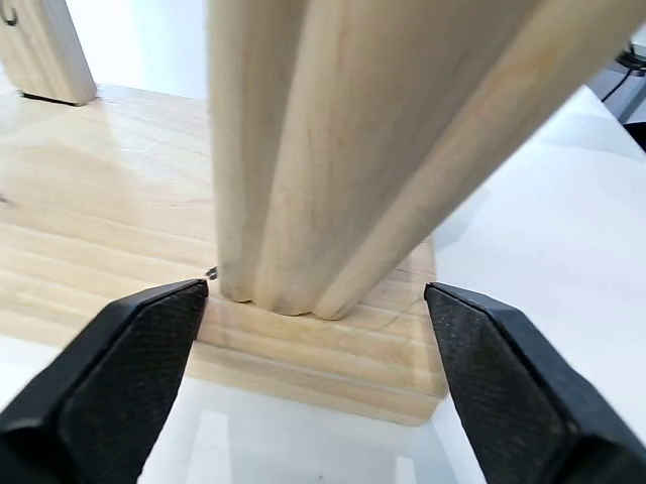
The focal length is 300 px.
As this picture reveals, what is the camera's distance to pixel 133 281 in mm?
103

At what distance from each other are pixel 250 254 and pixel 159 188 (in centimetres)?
8.3

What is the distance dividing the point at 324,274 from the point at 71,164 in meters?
0.140

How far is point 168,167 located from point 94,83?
0.366 ft

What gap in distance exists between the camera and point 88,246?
11.0 cm

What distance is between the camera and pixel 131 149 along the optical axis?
153 millimetres

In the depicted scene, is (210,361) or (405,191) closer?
(405,191)

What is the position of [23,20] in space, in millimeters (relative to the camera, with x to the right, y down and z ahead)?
(-164, -134, 160)

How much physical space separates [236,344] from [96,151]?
0.421 ft

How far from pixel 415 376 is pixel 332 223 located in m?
0.055

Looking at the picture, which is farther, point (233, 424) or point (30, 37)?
point (30, 37)

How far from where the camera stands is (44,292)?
97mm

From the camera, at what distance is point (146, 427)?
6.8 cm

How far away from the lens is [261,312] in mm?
98

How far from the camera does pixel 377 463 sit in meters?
0.099

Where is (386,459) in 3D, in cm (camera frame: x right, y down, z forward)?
(2.1, 6.4, 10.0)

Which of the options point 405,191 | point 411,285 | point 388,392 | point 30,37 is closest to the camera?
point 405,191

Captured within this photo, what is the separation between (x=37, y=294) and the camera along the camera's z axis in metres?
0.097

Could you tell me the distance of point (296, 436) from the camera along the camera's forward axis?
0.334 feet

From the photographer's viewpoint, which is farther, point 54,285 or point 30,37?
point 30,37

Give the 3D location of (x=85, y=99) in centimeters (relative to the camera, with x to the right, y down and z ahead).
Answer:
(-14.7, -10.3, 19.0)

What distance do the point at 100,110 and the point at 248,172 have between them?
18.0 centimetres

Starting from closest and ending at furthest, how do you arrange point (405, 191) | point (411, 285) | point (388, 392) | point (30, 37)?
point (405, 191) < point (388, 392) < point (411, 285) < point (30, 37)
